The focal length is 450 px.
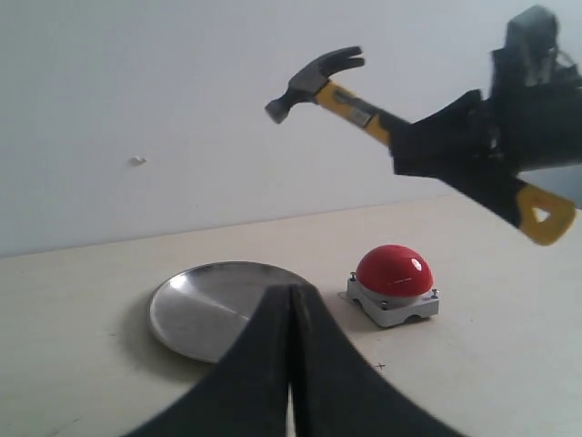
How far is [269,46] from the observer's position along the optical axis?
0.693m

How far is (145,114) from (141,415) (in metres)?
0.415

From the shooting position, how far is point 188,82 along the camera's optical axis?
65.9cm

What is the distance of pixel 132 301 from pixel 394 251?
31.9cm

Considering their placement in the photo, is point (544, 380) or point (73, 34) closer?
point (544, 380)

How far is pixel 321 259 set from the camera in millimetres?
678

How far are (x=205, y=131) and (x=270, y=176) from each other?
143 mm

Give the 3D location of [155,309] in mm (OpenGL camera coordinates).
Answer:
(-148, -124, -499)

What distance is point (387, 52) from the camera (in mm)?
792

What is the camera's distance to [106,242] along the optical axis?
0.688m

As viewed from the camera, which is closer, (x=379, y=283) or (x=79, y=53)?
(x=379, y=283)

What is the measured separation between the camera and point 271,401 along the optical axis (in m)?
0.067

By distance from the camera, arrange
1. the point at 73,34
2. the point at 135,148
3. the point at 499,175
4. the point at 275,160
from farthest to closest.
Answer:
1. the point at 275,160
2. the point at 135,148
3. the point at 73,34
4. the point at 499,175

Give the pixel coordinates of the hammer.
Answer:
(355,106)

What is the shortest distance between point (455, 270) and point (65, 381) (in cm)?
52.3

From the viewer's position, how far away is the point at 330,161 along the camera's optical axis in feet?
2.720

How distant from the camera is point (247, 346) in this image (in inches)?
3.33

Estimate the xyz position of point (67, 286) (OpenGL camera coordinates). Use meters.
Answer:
(-0.276, -0.110, -0.563)
